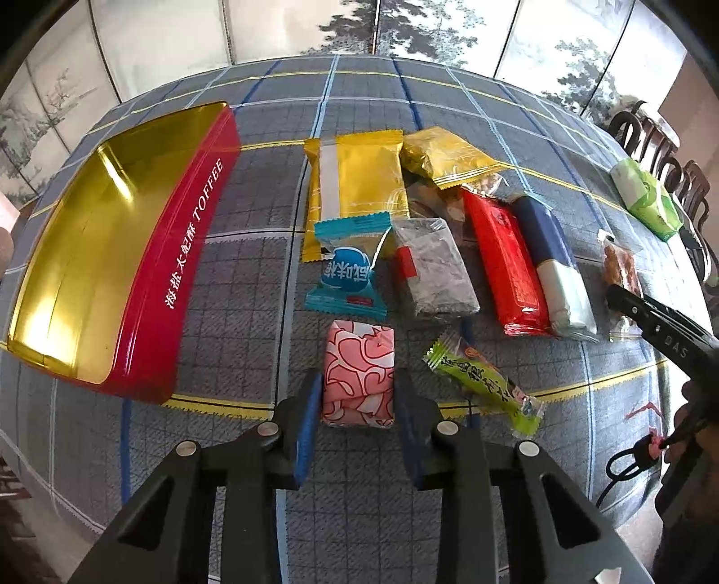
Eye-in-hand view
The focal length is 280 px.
How far away does pixel (447, 387) sit from the point where this was shot? Round it.
Answer:
14 cm
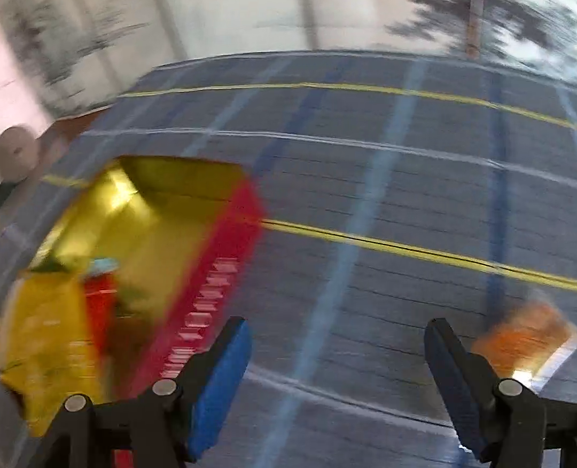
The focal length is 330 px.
How far away does pixel (440, 174) sit from the point where this was shot? Round it.
Answer:
25 cm
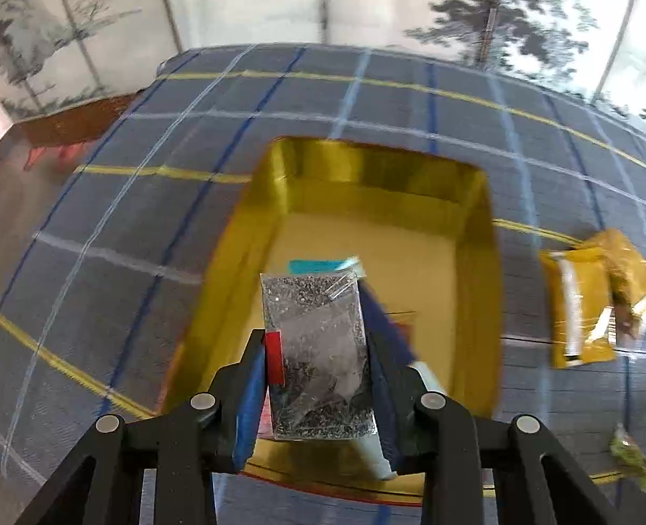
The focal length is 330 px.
How far away does pixel (375, 38) sit from the point where this was shot? Round it.
Answer:
81 cm
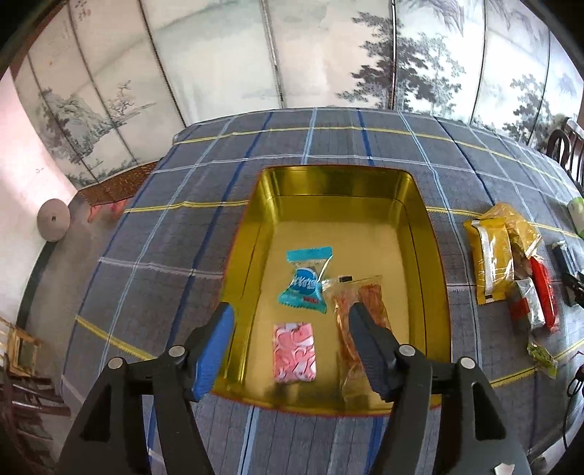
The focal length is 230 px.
How far away does pixel (326, 310) sit from the point where this was shot? Round it.
Answer:
20 cm
